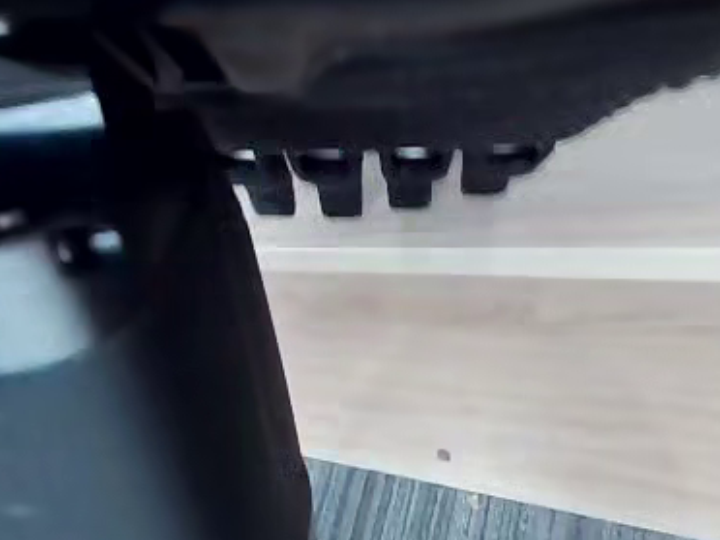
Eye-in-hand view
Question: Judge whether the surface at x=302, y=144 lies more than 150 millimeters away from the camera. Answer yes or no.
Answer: No.

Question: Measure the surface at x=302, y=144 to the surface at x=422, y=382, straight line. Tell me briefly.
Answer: About 482 millimeters apart.

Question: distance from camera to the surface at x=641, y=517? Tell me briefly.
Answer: Roughly 496 millimeters from the viewpoint.

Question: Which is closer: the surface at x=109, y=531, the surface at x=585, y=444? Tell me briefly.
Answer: the surface at x=109, y=531

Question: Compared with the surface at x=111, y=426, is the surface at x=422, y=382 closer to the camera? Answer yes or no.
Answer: No.

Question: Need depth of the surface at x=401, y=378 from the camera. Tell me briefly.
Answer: Somewhere near 544 millimeters.

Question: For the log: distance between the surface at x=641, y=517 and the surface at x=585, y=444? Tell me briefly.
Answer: They're about 85 millimeters apart.

